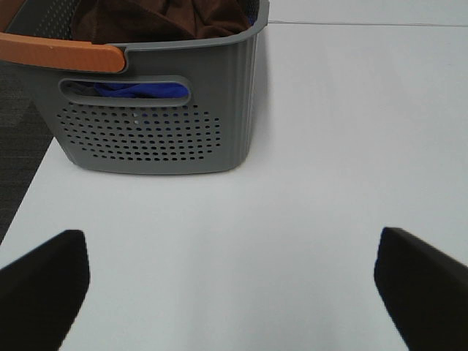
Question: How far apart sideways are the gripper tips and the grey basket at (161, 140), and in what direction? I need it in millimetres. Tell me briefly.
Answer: Roughly 73 millimeters left for the grey basket at (161, 140).

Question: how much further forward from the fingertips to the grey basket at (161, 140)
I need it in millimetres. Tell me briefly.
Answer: 277 millimeters forward.

